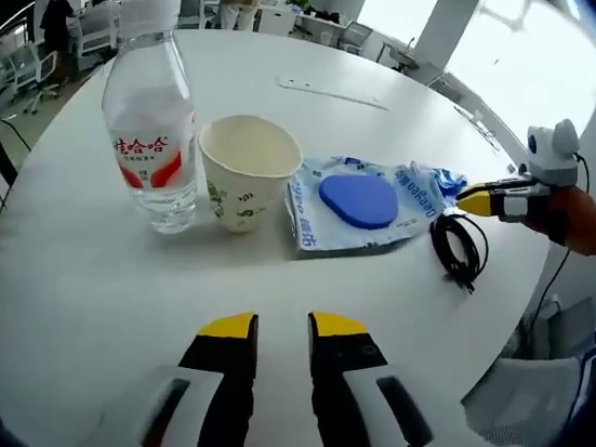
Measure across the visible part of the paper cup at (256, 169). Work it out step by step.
Actual span ≈ 6.6 cm
Opposite edges: (207, 180), (300, 161)
Span in pixels = √((300 - 207)² + (180 - 161)²) = 95 px
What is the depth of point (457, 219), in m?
0.302
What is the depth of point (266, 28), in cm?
221.6
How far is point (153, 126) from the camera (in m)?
0.097
